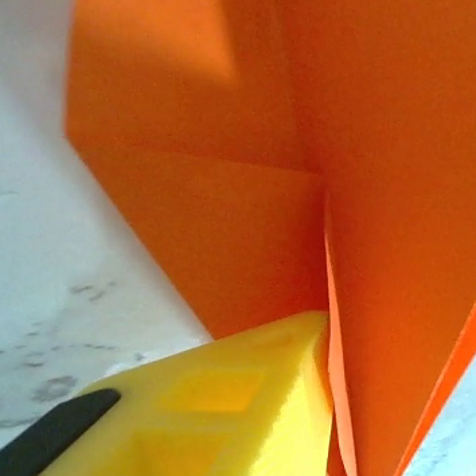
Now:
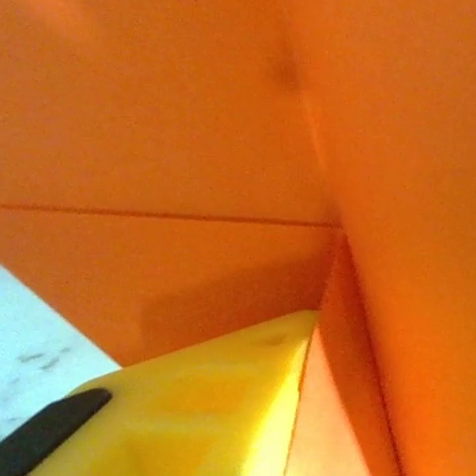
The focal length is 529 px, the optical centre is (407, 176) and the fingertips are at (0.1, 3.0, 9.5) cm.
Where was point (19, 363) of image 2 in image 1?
[71, 294]
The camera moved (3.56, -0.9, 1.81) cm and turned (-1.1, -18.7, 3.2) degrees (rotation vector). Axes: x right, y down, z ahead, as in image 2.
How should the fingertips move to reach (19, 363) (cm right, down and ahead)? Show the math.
Same point in image 1: (71, 294)
Lens distortion: small
With the camera's turn undone = (71, 294) rotated by (1.1, 18.7, -3.2) degrees = (284, 280)
Shift in x = 284 - 19 = 265 px
Pixels from centre = 284 - 407 = -123 px
Depth = (focal length * move right - pixels from centre * move ahead) / shift = (529 * 3.56 - (-123) * 1.81) / 265 = (1883.24 - (-222.63)) / 265 = 2105.87 / 265 = 7.9 cm
Right of the camera = (x - centre x) * depth / focal length = (19 - 407) * 7.9 / 529 = -5.8 cm
Down from the camera = (y - centre y) * depth / focal length = (363 - 176) * 7.9 / 529 = 2.8 cm
Offset = (right, down, depth) - fingertips = (-5.8, 2.8, 7.9) - (0.1, 3.0, 9.5) = (-5.9, -0.2, -1.6) cm
Between the fingers? no
